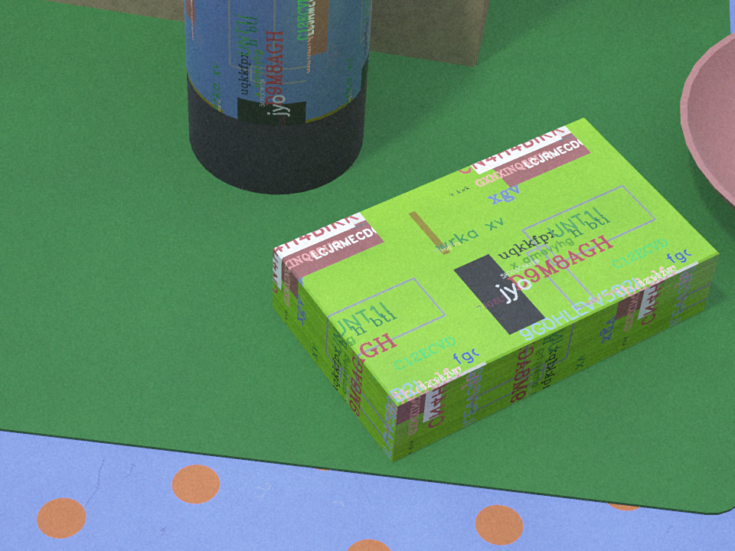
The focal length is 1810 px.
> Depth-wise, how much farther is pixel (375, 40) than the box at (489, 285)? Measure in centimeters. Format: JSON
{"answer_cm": 13.5}
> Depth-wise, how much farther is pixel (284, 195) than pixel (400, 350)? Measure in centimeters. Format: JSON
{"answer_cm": 10.0}
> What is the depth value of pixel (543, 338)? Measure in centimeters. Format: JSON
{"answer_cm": 67.4}
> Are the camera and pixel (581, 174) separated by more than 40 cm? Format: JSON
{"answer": true}
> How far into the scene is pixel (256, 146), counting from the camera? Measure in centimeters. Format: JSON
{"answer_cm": 74.4}
